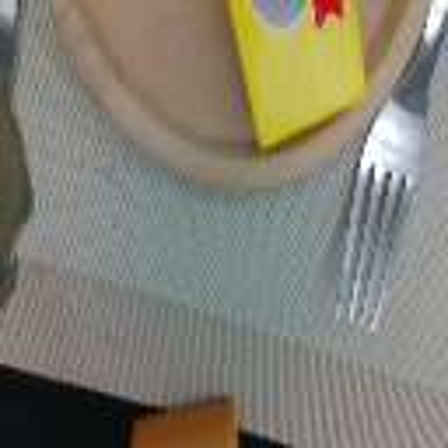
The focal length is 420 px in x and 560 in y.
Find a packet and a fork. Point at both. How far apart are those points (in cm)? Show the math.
Packet: at (302, 68), depth ≈ 12.6 cm
Fork: at (376, 218), depth ≈ 16.8 cm
Difference in the image plane ≈ 4.9 cm
Depth difference = 16.8 - 12.6 = 4.2 cm
Distance = √(difference in the image plane² + depth difference²) = √(4.9² + 4.2²) = 6.5 cm
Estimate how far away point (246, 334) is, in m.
0.19
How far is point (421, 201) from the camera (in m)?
0.17
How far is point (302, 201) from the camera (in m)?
0.17
